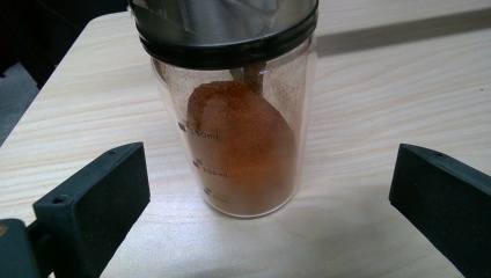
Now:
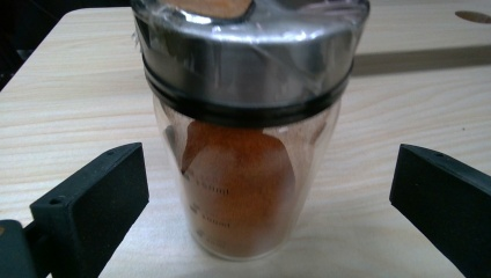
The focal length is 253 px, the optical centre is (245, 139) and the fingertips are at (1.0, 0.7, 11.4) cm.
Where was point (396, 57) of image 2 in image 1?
[410, 26]
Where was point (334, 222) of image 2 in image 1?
[338, 183]
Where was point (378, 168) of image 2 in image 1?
[385, 133]
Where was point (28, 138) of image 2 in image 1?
[62, 127]
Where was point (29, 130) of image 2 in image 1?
[63, 121]
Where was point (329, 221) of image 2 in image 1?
[333, 183]
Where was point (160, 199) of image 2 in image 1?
[175, 170]
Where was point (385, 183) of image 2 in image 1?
[392, 146]
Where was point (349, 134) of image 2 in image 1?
[356, 104]
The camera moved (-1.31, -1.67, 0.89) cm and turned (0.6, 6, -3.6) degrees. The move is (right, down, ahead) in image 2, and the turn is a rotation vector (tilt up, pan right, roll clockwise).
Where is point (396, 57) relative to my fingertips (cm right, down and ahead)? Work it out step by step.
In image 1: (410, 26)
Lens distortion: small
With the camera's turn undone = (410, 26) rotated by (-0.6, -6, 3.6) degrees = (380, 45)
Disparity in x = 380 − 396 = -16 px
Pixels from centre = 380 − 245 = 135 px
Depth = (focal length × move right − pixels from centre × move ahead) / disparity = (253 × (-1.31) − 135 × 0.89) / (-16) = (-331.43 − 120.15) / (-16) = -451.58 / (-16) = 28.2 cm
Right of the camera ≈ 17.1 cm
Down from the camera ≈ -9.3 cm
From the fingertips = (right, down, depth) − fingertips = (17.1, -9.3, 28.2) − (1.0, 0.7, 11.4) = (16.1, -10.0, 16.8) cm
Between the fingers? no
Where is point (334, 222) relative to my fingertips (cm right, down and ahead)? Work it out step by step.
In image 1: (338, 183)
Lens distortion: small
With the camera's turn undone = (338, 183) rotated by (-0.6, -6, 3.6) degrees = (306, 189)
Disparity in y = 189 − 222 = -33 px
Pixels from centre = 189 − 139 = 50 px
Depth = (focal length × move down − pixels from centre × move ahead) / disparity = (253 × (-1.67) − 50 × 0.89) / (-33) = (-422.51 − 44.5) / (-33) = -467.01 / (-33) = 14.2 cm
Right of the camera = (x − centre x) × depth / focal length = (334 − 245) × 14.2 / 253 = 5.0 cm
Down from the camera = (y − centre y) × depth / focal length = (222 − 139) × 14.2 / 253 = 4.7 cm
From the fingertips = (right, down, depth) − fingertips = (5.0, 4.7, 14.2) − (1.0, 0.7, 11.4) = (4.0, 4.0, 2.8) cm
Between the fingers? no
